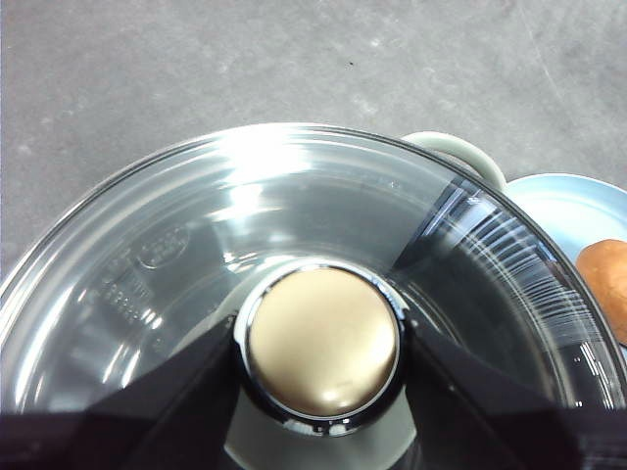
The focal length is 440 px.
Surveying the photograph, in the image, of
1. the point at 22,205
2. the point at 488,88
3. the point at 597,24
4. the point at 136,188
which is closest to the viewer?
the point at 136,188

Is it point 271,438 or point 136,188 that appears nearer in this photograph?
point 271,438

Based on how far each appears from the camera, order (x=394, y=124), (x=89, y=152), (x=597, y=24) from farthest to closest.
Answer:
(x=597, y=24) > (x=394, y=124) > (x=89, y=152)

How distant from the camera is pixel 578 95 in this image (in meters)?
0.451

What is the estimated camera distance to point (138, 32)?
439 millimetres

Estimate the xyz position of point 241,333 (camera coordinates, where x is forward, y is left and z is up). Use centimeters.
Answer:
(11.2, 2.0, -2.5)

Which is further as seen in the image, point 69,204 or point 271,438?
point 69,204

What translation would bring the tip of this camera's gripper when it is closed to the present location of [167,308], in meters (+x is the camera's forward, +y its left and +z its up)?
(0.078, 0.072, -0.008)

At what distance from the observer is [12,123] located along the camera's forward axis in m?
0.378

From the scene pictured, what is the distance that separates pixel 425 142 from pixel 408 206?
0.055 m

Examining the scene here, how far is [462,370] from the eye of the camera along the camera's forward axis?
0.302 feet

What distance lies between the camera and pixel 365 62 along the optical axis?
1.470 ft

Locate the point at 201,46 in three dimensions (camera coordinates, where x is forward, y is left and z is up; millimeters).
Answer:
(437, 117, 185)

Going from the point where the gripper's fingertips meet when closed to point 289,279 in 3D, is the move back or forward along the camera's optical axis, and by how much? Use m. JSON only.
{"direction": "back", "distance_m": 0.026}

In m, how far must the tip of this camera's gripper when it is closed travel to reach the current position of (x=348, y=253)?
0.103

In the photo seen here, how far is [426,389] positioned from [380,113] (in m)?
0.354

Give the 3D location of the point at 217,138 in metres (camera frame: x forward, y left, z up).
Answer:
(0.213, 0.049, 0.046)

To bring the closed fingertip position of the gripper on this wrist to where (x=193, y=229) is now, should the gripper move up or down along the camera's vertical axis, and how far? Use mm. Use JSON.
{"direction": "up", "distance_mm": 30}

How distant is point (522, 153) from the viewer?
40.9 cm

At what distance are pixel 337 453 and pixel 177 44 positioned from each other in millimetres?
425

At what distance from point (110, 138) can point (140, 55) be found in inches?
4.00

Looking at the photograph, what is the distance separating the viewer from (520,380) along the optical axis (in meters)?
0.197

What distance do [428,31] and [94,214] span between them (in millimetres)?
415

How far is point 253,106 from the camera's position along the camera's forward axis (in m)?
0.408

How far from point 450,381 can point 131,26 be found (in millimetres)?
476

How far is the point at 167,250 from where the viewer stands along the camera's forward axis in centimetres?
20.7

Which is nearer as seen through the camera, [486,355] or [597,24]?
[486,355]
